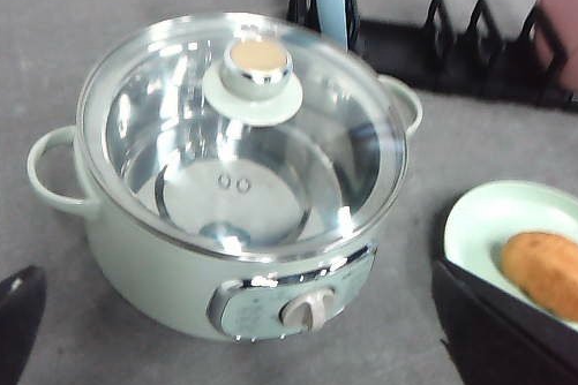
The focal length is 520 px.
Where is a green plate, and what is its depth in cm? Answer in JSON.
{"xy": [494, 211], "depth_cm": 53.5}
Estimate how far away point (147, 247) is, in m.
0.33
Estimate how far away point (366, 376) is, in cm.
41.4
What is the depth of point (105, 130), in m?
0.37
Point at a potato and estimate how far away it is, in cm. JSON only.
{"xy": [548, 265], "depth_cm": 45.1}
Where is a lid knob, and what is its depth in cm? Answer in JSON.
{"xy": [256, 73], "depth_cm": 34.1}
